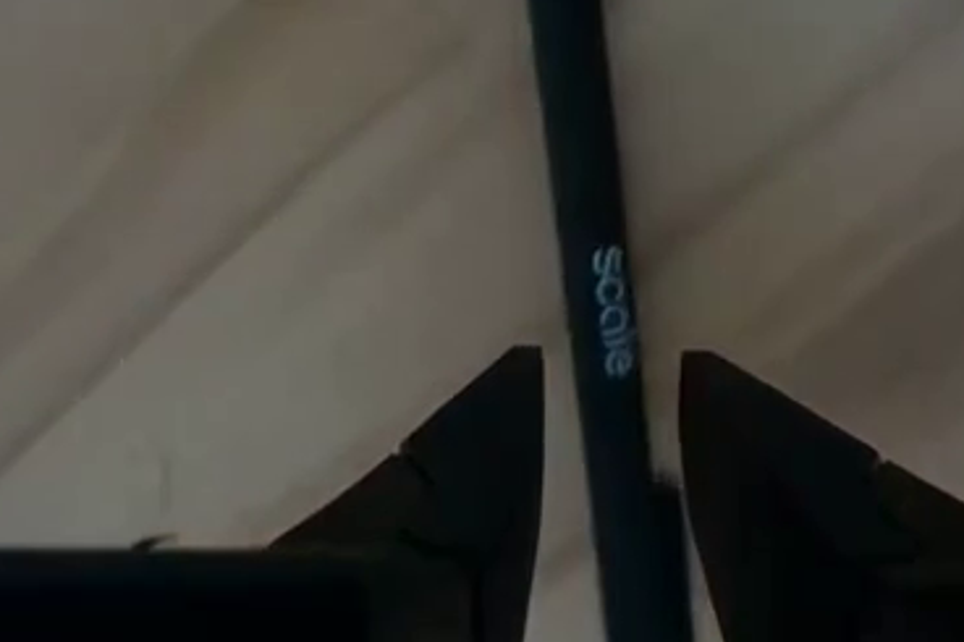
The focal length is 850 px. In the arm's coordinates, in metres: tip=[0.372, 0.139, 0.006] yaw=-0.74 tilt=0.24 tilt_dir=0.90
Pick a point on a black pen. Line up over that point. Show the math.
Black pen: pixel (580, 271)
Spot straight below the gripper: (621, 380)
Offset right in the image ≈ -0.006 m
Offset up in the image ≈ 0.016 m
Image right, in the arm's axes = (cos(yaw), sin(yaw)) = (cos(-0.74), sin(-0.74)) = (0.738, -0.674)
Image up, in the arm's axes = (-sin(yaw), cos(yaw)) = (0.674, 0.738)
Move = offset right * image right + offset up * image up = -0.006 * (0.738, -0.674) + 0.016 * (0.674, 0.738) = (0.006, 0.016) m
New position = tip + move = (0.372, 0.139) + (0.006, 0.016) = (0.378, 0.155) m
Distance to move = sqrt(0.006^2 + 0.016^2) = 0.017 m
Lined up before the move (within 0.02 m)? 0.017 < 0.02, so yes
